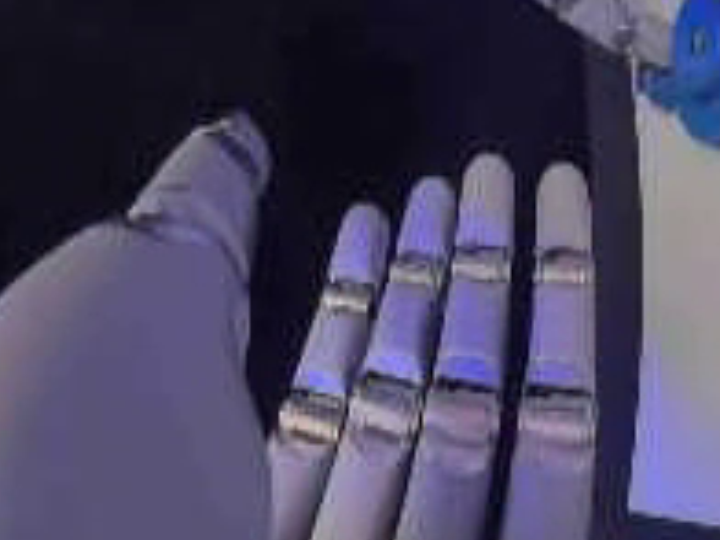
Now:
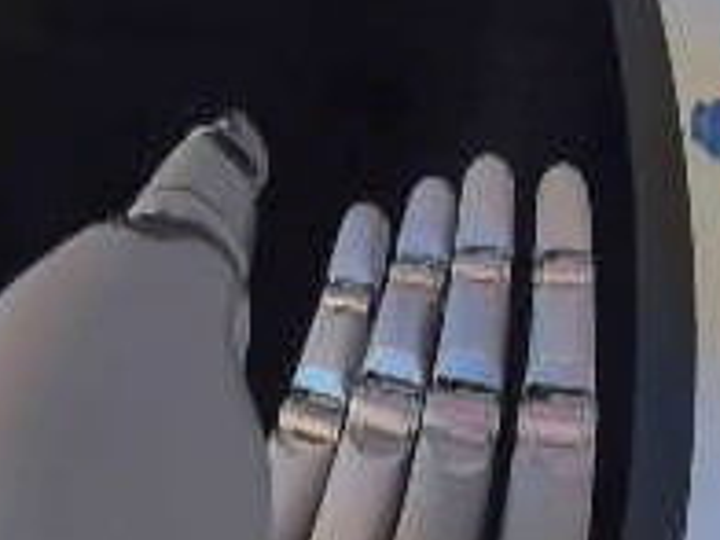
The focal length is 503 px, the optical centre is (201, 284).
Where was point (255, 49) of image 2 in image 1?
[238, 15]
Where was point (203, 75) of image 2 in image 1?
[187, 39]
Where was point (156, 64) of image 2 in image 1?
[140, 29]
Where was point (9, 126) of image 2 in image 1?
out of view
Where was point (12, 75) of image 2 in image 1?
out of view
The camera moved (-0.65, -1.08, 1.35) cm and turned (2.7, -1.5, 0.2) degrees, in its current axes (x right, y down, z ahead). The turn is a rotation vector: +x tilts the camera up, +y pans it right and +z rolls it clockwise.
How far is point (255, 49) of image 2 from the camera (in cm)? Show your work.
Same point in image 1: (238, 15)
Lens distortion: too large to triangulate
Depth by eye ≈ 66.9 cm
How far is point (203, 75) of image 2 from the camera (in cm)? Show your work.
Same point in image 1: (187, 39)
Lens distortion: too large to triangulate
Depth by eye ≈ 68.0 cm
